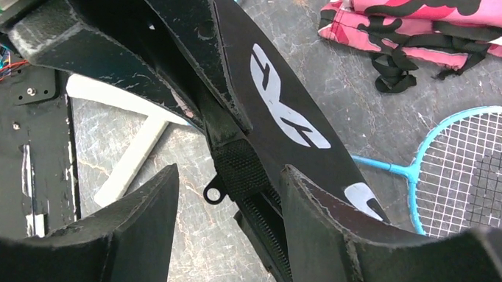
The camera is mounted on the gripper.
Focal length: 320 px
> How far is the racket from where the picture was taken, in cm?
33.9 cm
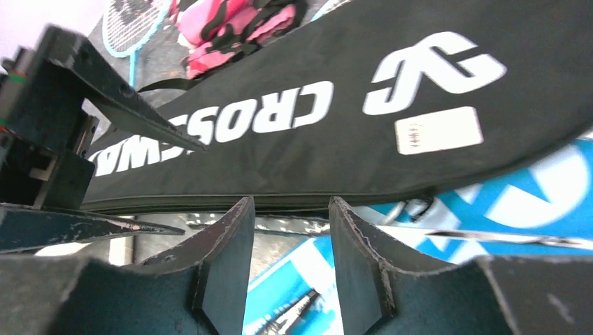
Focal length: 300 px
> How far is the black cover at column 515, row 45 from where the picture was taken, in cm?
25.0 cm
